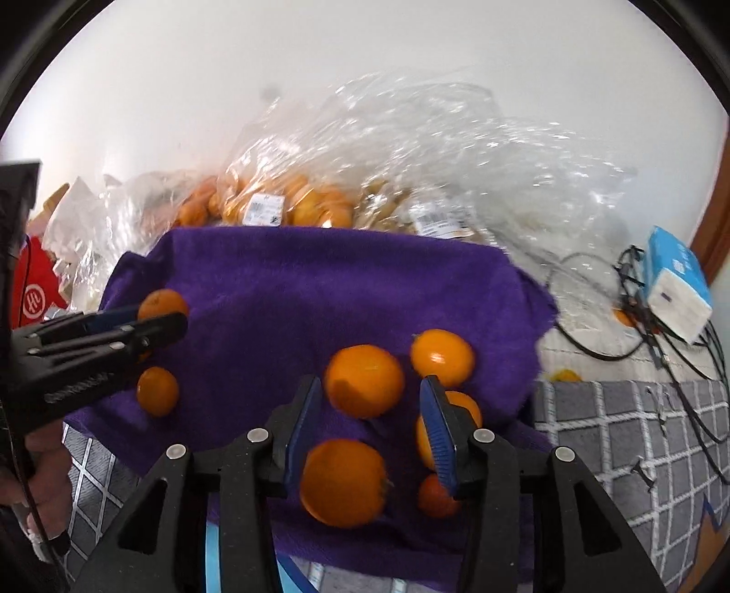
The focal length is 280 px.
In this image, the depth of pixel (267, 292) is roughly 216 millimeters.
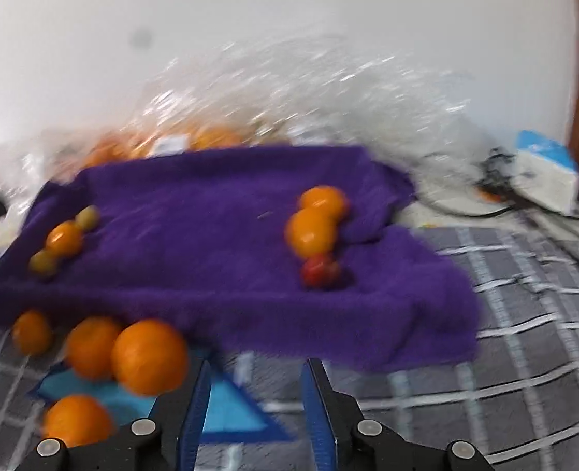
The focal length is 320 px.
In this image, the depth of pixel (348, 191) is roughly 287 millimeters.
